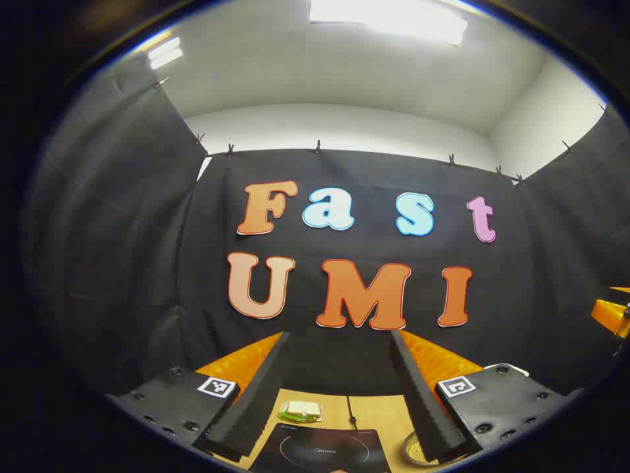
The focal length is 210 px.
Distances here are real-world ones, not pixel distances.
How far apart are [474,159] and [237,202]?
183.5 centimetres

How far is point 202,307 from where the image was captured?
0.737 metres

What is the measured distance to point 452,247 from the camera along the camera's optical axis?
0.613 m

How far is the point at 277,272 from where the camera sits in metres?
0.701

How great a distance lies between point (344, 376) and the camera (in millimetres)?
552

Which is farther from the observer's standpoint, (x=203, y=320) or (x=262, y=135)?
(x=262, y=135)

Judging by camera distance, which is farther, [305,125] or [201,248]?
[305,125]

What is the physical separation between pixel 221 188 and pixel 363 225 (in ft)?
2.050

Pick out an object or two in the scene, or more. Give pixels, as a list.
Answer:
- cooktop (321, 450)

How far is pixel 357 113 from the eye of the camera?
1433mm

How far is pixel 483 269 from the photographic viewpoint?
55.4 cm

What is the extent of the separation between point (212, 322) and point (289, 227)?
550 mm

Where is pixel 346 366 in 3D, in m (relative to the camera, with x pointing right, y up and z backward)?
(0.093, -0.491, -0.567)

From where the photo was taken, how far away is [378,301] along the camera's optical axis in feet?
2.031

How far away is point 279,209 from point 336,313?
1.535 ft

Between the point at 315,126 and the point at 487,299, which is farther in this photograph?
the point at 315,126

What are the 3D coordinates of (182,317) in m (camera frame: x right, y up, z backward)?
(-0.588, -0.393, -0.721)

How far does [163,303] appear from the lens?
0.676 m
